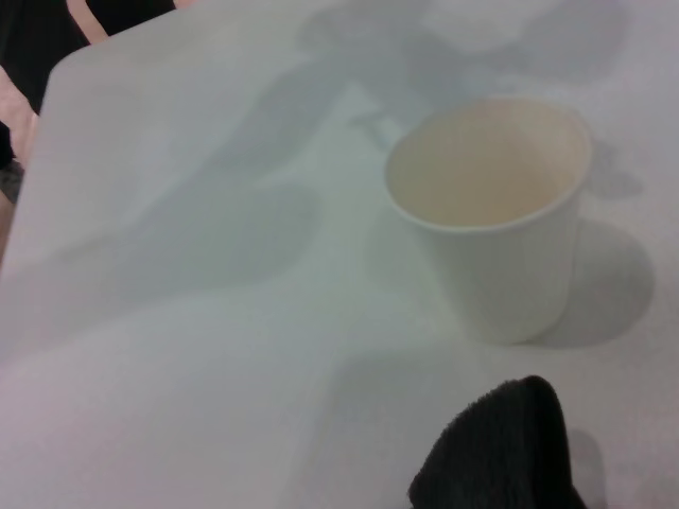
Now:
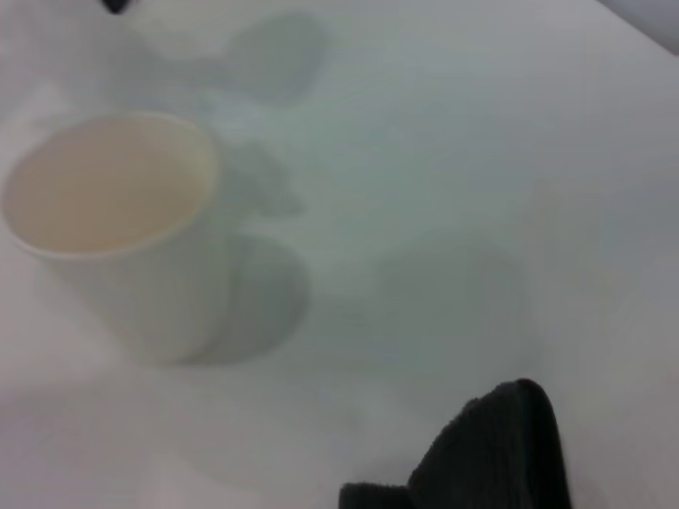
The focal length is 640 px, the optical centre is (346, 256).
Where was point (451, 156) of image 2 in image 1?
out of view
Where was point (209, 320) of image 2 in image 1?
[549, 291]
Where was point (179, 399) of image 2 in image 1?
[516, 366]
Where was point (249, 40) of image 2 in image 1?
[544, 22]
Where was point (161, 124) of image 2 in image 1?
[513, 100]
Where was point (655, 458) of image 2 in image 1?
out of view
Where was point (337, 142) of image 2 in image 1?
[656, 116]
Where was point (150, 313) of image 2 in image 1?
[504, 279]
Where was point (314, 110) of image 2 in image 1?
[624, 85]
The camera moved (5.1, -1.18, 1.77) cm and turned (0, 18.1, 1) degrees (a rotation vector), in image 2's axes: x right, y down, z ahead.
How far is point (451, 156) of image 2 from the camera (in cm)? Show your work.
In image 1: out of view, so can't triangulate
Estimated depth ≈ 33.8 cm
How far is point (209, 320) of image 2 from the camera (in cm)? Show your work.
In image 1: (549, 291)
Lens distortion: small
With the camera's turn undone = (549, 291) rotated by (0, -18.1, -1) degrees = (341, 288)
Disparity in x = 341 − 209 = 132 px
Pixels from centre = 341 − 346 = -5 px
Depth = (focal length × move right − pixels from centre × move ahead) / disparity = (640 × 5.1 − (-5) × 1.77) / 132 = (3264 − (-8.85)) / 132 = 3272.85 / 132 = 24.8 cm
